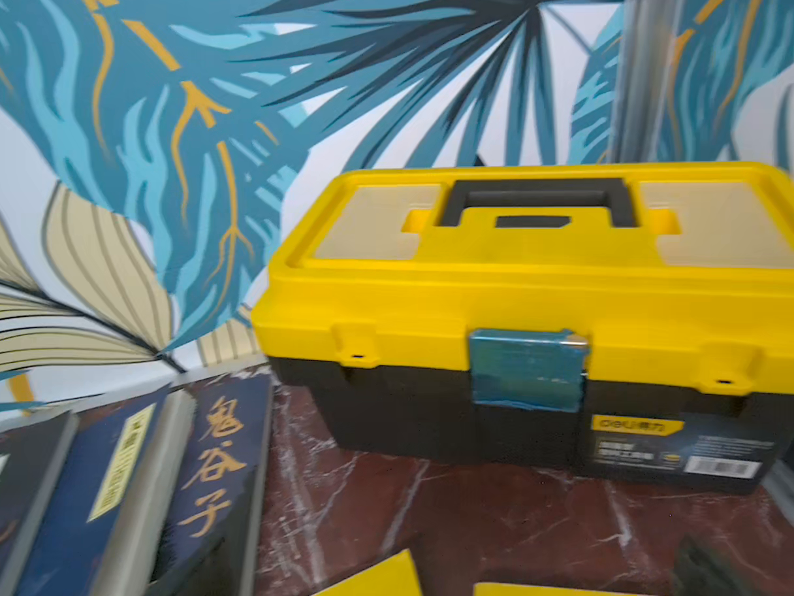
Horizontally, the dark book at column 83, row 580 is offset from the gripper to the left.
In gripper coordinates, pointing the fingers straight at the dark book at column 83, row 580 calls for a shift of 23.8 cm left and 18.8 cm down.
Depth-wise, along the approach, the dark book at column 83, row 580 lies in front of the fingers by 11.7 cm.
